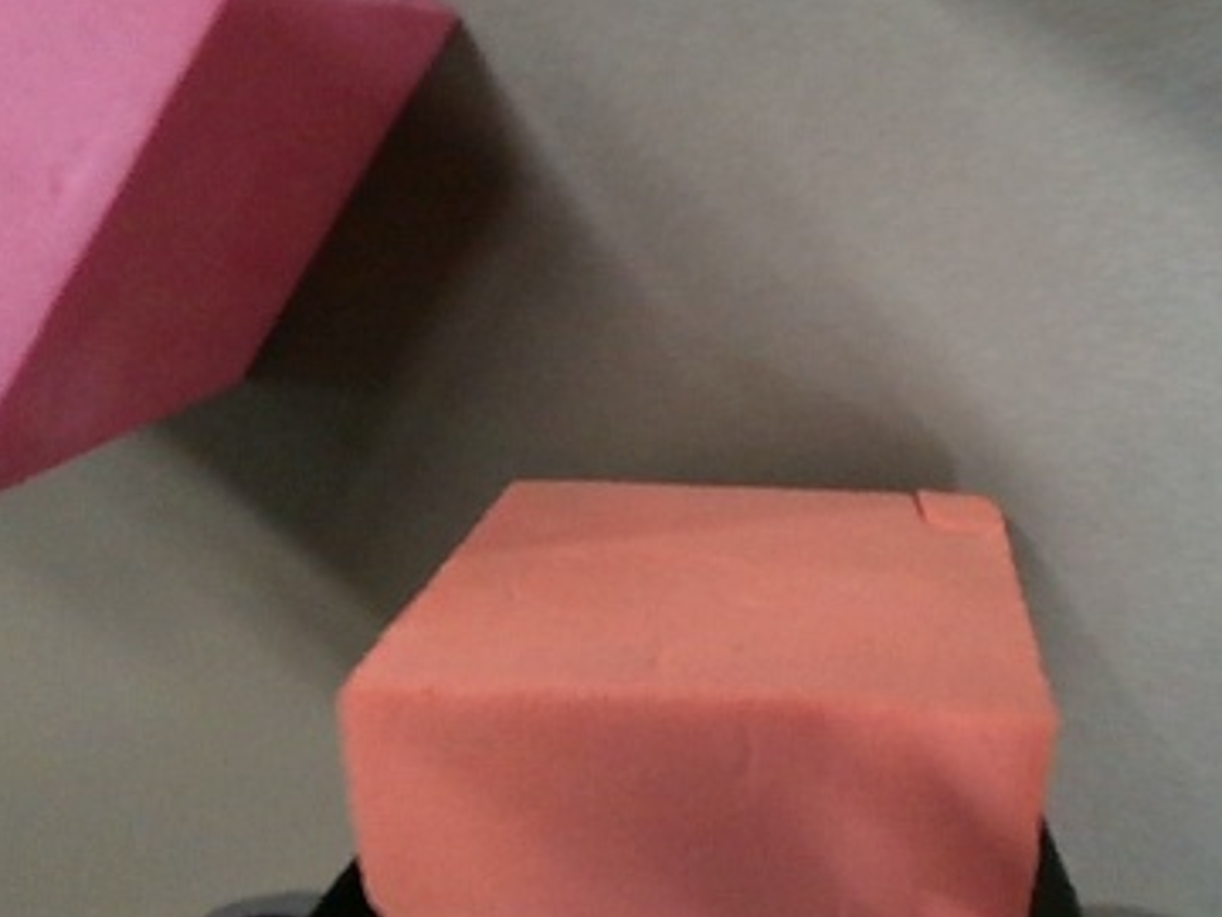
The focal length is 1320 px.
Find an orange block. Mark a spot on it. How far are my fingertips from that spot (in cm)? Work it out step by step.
Where the fingertips would meet: at (725, 872), depth ≈ 16.4 cm
Orange block: at (697, 752), depth ≈ 11.1 cm
Forward = object depth - fingertip depth = 11.1 - 16.4 = -5.3 cm
Right of the fingertips ≈ 0.1 cm
Down from the fingertips ≈ -3.0 cm
Total distance = √(forward² + right² + down²) = √((-5.3)² + 0.1² + (-3.0)²) = 6.1 cm
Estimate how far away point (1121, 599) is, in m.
0.177
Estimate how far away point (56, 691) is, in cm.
19.3
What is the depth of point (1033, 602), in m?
0.178
